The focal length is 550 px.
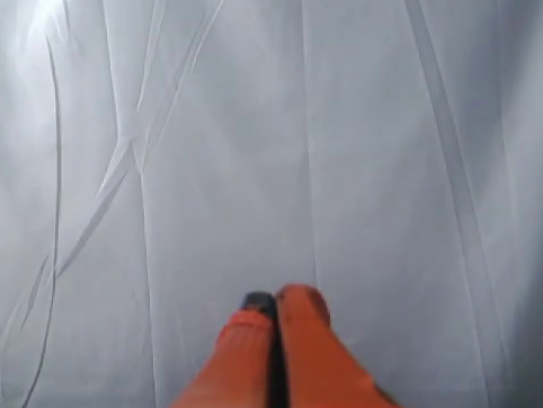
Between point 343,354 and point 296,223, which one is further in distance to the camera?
point 296,223

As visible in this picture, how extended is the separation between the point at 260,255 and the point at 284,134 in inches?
7.05

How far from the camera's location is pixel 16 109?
82.7cm

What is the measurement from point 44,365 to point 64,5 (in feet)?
1.780

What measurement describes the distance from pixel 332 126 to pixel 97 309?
17.69 inches

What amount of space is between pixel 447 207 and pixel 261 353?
72.4 cm

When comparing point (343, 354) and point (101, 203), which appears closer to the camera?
point (343, 354)

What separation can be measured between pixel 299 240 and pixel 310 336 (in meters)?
0.709

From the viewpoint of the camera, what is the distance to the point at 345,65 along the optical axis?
76.0 centimetres

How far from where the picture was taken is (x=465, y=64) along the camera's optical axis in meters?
0.743

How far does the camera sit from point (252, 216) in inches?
31.81

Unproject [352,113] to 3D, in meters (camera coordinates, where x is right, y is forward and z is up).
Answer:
(0.112, 0.769, 0.126)

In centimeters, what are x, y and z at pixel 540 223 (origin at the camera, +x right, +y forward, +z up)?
(36.4, 75.9, -2.6)

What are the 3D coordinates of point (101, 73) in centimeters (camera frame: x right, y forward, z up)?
(-24.6, 80.5, 18.9)

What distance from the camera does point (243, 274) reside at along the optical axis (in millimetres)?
820

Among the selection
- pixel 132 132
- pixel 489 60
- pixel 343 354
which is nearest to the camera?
pixel 343 354

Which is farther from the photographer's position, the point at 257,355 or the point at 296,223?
the point at 296,223

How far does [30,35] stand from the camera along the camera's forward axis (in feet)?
2.656

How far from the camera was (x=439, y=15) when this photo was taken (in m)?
0.737

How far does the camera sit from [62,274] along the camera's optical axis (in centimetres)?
85.9

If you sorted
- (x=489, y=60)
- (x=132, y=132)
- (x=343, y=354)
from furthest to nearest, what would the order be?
(x=132, y=132), (x=489, y=60), (x=343, y=354)

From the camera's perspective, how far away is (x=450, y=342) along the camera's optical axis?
786 mm

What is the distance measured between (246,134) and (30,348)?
1.550 feet
